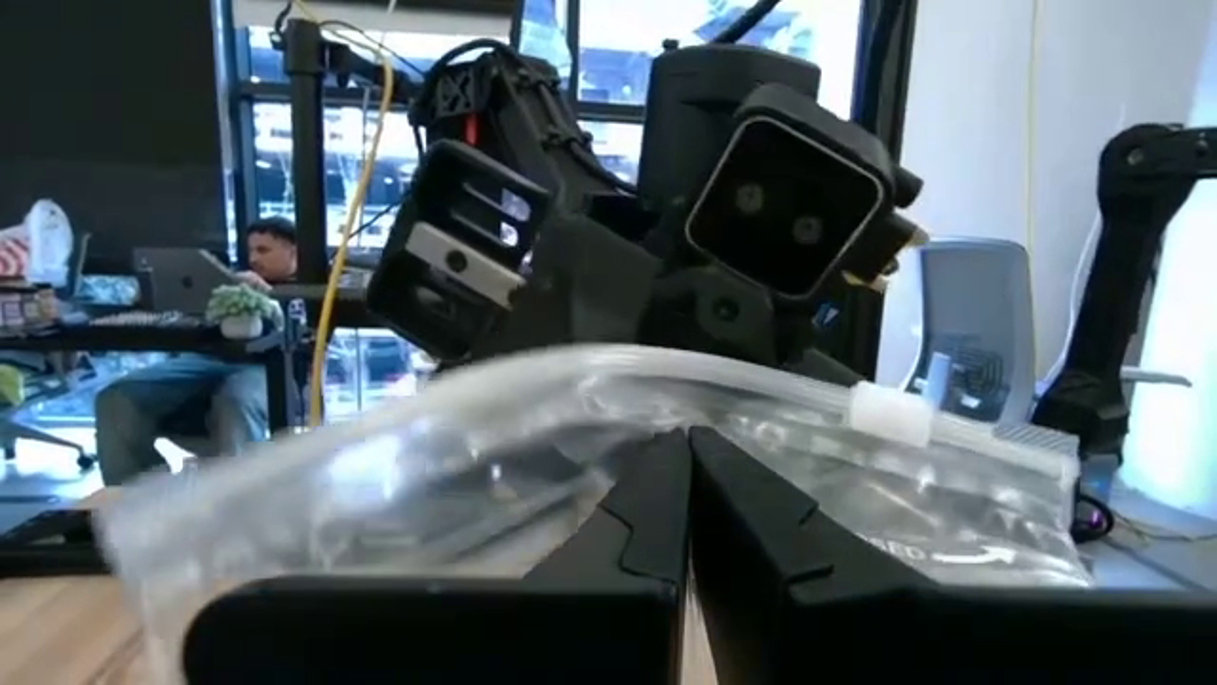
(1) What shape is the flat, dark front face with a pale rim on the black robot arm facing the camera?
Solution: Square with rounded corners
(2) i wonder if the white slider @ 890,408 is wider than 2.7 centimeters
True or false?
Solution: false
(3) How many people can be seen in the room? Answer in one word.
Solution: One
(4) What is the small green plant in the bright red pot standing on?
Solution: The plant's pot is white, not red, and it stands on a dark desk.
